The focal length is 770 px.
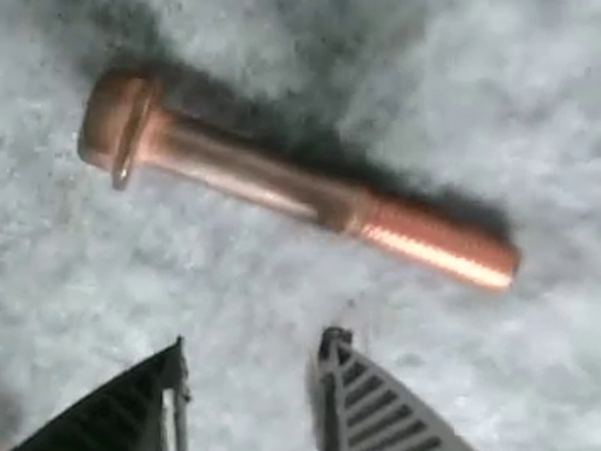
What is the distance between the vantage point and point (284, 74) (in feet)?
0.410

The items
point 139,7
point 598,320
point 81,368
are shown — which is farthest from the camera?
point 81,368

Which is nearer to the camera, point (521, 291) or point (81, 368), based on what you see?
point (521, 291)

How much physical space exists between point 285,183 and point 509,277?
0.132 feet

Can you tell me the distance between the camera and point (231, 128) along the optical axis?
0.429 feet

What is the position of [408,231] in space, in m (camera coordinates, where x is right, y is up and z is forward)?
(0.018, -0.001, 0.130)

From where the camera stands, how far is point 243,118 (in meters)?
0.129

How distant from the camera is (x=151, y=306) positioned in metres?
0.153

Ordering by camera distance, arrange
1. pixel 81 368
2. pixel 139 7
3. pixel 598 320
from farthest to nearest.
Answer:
pixel 81 368 → pixel 598 320 → pixel 139 7

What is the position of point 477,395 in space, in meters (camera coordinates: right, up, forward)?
(0.034, -0.033, 0.155)

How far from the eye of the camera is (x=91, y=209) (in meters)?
0.142

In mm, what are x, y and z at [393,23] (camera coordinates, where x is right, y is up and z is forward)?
(14, 30, 119)

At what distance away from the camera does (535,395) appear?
0.153 m

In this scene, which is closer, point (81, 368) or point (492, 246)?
point (492, 246)

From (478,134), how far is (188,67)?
47mm

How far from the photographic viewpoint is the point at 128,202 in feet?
0.461

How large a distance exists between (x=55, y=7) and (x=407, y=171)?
0.063 m

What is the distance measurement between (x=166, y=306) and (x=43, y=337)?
0.102 ft

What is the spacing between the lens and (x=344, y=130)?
12.9cm

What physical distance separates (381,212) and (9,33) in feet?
0.225

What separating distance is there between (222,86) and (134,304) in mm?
51

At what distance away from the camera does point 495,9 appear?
11.7 centimetres
